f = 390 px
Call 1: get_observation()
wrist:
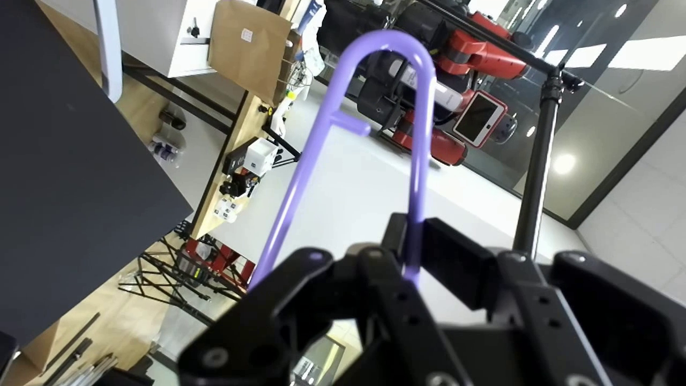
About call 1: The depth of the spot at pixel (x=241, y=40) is 1.32m.
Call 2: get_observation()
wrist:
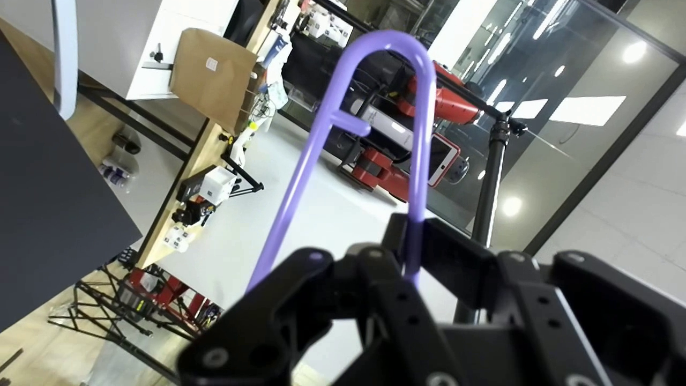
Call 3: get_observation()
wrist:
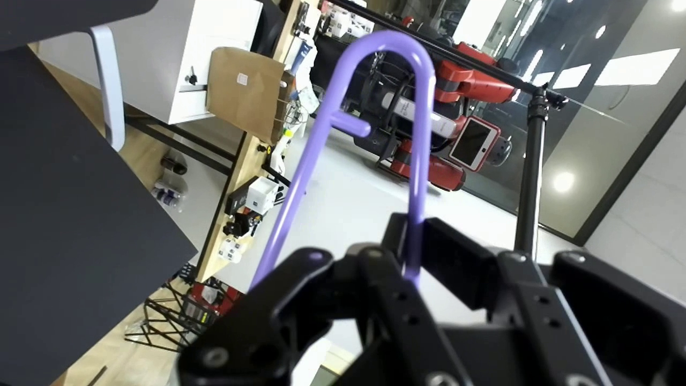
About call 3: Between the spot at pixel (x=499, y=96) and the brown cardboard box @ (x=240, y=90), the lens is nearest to the brown cardboard box @ (x=240, y=90).
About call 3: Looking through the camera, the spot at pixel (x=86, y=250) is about 0.79m away.
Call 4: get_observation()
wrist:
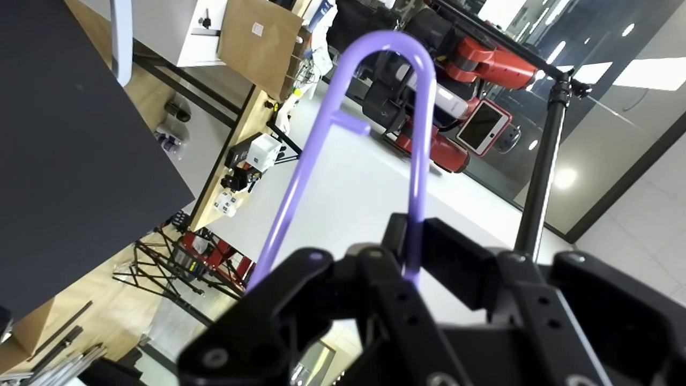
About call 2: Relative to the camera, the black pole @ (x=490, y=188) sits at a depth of 0.54m.
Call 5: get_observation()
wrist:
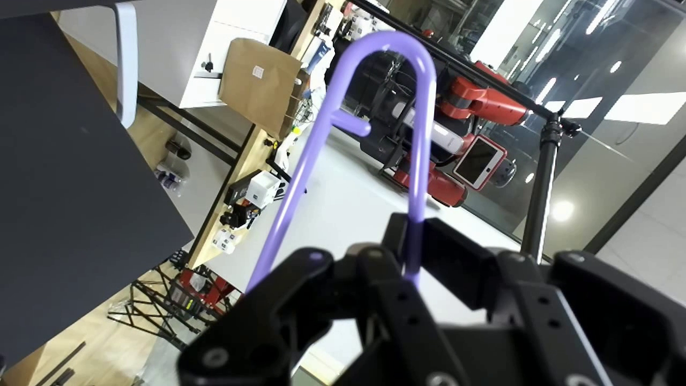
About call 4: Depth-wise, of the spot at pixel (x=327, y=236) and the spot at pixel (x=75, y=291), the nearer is the spot at pixel (x=327, y=236).
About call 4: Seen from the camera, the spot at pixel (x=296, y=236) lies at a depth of 2.37m.
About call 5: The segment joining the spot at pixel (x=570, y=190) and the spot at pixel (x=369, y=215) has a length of 2.02m.
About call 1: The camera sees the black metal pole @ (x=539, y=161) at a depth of 0.49m.
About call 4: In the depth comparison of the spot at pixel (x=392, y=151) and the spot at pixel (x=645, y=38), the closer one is the spot at pixel (x=392, y=151).
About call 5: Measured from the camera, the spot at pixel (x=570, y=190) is 3.23m away.
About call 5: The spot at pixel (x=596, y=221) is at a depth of 2.76m.
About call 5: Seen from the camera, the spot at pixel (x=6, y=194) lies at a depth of 0.69m.
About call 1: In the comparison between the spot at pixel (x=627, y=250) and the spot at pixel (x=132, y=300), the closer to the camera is the spot at pixel (x=627, y=250).
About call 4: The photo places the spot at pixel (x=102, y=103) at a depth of 0.85m.
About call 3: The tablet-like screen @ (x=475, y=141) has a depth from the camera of 2.20m.
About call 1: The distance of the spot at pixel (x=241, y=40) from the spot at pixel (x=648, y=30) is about 3.31m.
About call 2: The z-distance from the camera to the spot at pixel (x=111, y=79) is 1.23m.
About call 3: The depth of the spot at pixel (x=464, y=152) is 2.24m.
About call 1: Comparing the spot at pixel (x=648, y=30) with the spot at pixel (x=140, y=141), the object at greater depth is the spot at pixel (x=648, y=30).
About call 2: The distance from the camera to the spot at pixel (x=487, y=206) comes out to 0.51m.
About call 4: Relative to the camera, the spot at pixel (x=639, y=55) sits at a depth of 3.30m.
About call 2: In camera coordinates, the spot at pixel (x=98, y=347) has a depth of 3.83m.
